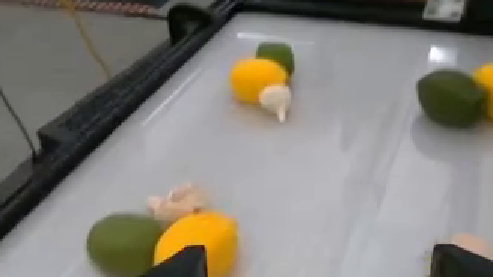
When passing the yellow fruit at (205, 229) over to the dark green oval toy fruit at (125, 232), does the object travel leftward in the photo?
yes
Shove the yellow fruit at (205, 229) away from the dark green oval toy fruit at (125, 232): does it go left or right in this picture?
right
